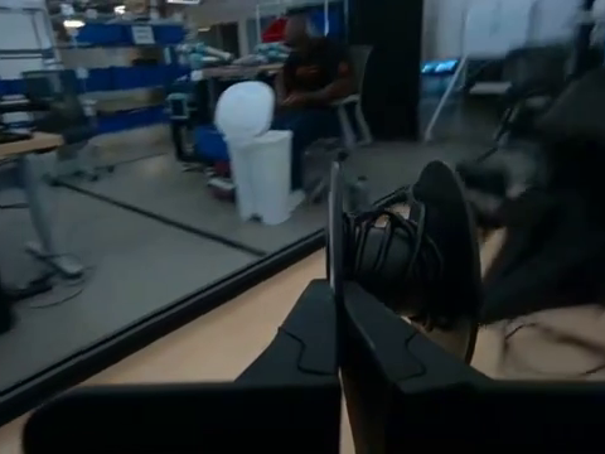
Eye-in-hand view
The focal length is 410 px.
Q1. Kindly provide the distance between the point at (x=387, y=236) and the point at (x=358, y=333). [m] Answer in JSON.
A1. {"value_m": 0.07}

Q2. I'd like to know which is nearer the camera: the point at (x=86, y=175) or the point at (x=358, y=333). Answer in JSON.
A2. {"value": "point at (x=358, y=333)"}

Q3. From the camera's viewpoint, is the point at (x=9, y=48) closer in than the point at (x=387, y=236)? Answer in JSON.
A3. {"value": false}

Q4. Which sits closer to the camera, the point at (x=414, y=81) or the point at (x=96, y=91), in this frame? Answer in JSON.
A4. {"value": "point at (x=414, y=81)"}

Q5. What is the depth value of the point at (x=463, y=61) in m? Answer in JSON.
A5. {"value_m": 4.24}

Q6. What is the true 3D distance from the point at (x=414, y=81) to the point at (x=86, y=175) in m? Answer in JSON.
A6. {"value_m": 3.57}

